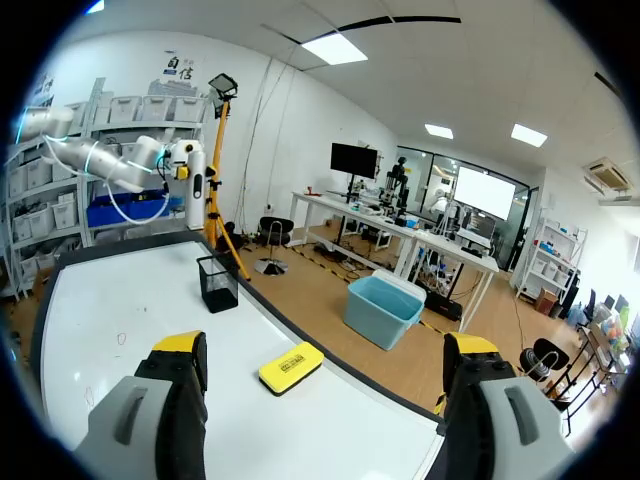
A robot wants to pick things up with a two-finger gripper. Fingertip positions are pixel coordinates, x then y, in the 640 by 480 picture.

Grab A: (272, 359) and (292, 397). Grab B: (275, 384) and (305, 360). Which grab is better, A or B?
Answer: A

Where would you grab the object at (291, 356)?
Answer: [[270, 359], [303, 392]]

